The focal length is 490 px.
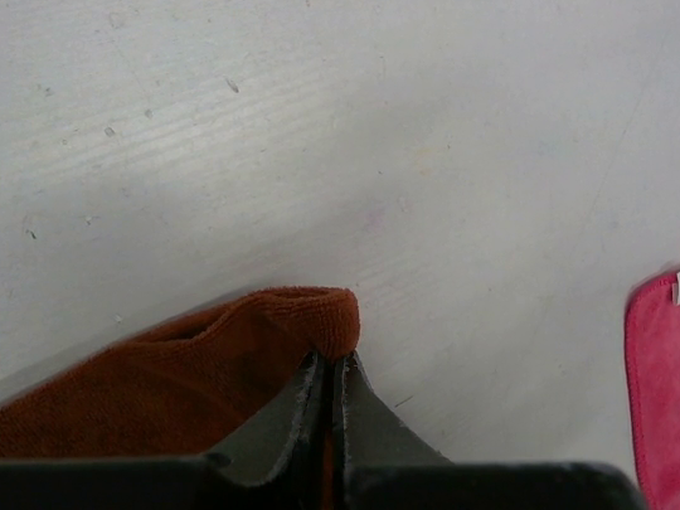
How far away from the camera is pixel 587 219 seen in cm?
25.2

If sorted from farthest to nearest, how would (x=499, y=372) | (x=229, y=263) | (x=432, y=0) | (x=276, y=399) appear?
1. (x=499, y=372)
2. (x=432, y=0)
3. (x=229, y=263)
4. (x=276, y=399)

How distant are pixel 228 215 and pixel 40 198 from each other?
0.058 metres

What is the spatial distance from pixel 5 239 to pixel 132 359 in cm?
5.4

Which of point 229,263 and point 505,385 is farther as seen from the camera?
point 505,385

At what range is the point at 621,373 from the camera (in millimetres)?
277

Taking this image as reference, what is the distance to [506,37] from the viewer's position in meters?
0.220

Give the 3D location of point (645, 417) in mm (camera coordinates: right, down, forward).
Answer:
(187, 99, 286)

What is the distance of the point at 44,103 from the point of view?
0.512 feet

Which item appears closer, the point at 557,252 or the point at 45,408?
the point at 45,408

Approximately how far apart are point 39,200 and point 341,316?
0.102 metres

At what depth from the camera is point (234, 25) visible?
0.574 ft

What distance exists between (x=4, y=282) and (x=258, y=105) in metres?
0.101

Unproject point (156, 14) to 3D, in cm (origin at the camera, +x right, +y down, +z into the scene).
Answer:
(-6.0, -7.9, 16.5)

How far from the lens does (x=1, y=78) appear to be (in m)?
0.151

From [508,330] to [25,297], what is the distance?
0.661 feet

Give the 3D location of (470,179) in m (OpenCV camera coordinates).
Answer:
(0.059, -0.034, 0.220)

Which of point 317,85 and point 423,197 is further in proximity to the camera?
point 423,197

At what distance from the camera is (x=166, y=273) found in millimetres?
175

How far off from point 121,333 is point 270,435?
10.8 centimetres

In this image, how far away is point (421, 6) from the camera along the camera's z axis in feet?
0.663

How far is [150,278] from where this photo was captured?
17.3 centimetres

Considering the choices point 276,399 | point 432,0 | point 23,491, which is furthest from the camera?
point 432,0
